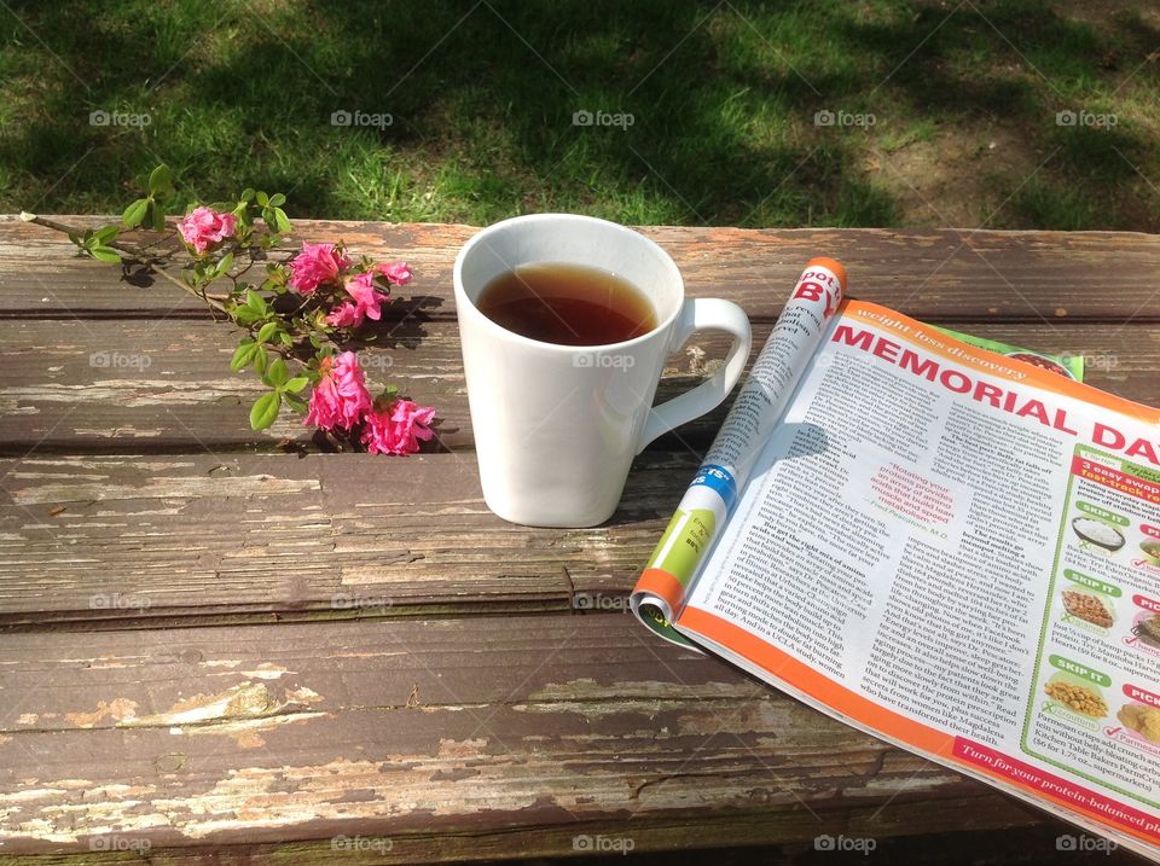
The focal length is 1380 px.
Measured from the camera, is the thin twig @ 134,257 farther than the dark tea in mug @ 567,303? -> yes
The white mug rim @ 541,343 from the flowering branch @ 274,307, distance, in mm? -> Best guess: 209 mm.
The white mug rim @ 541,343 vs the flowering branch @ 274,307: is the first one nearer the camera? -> yes
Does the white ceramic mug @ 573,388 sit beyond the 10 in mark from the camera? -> yes
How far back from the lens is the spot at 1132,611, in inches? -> Roughly 22 in from the viewpoint.
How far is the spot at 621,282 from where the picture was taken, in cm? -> It's roughly 55 cm from the lens.
